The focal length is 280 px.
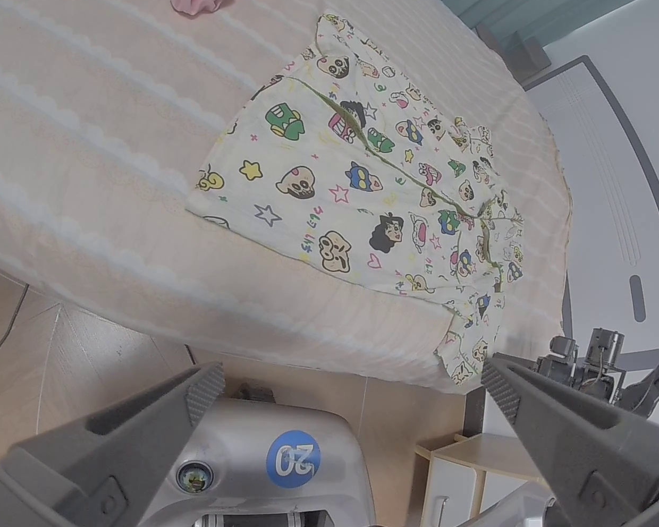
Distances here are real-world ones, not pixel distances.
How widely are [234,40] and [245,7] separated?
8.0cm

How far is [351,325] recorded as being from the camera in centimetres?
30.7

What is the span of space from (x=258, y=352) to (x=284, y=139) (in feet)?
0.78

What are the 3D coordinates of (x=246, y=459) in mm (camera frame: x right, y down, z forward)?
(-126, 294, 364)

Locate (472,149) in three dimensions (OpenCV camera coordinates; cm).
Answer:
(32.8, -25.9, 54.6)

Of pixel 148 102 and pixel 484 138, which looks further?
pixel 484 138

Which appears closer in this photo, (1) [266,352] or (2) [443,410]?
(1) [266,352]

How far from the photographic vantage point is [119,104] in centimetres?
19.2

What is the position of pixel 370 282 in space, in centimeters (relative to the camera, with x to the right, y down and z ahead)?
(4.7, 2.3, 31.8)

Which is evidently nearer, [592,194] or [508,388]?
[508,388]

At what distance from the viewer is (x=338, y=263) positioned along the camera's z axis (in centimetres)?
29.8

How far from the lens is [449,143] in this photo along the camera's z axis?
1.573 ft

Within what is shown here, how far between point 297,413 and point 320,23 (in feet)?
2.13

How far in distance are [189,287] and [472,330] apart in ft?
1.39

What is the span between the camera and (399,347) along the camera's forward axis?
34.7 centimetres

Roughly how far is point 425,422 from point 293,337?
906 millimetres

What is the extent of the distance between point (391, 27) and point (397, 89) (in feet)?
0.80

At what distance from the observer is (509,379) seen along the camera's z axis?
74 millimetres

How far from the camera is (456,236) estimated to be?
0.43 m

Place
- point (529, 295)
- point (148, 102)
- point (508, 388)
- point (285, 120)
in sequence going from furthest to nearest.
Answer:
1. point (529, 295)
2. point (285, 120)
3. point (148, 102)
4. point (508, 388)

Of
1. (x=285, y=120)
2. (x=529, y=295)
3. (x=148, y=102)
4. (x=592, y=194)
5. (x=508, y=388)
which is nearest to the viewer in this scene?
(x=508, y=388)

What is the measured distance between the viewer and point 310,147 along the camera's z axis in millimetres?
302

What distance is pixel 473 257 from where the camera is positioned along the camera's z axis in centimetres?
45.2
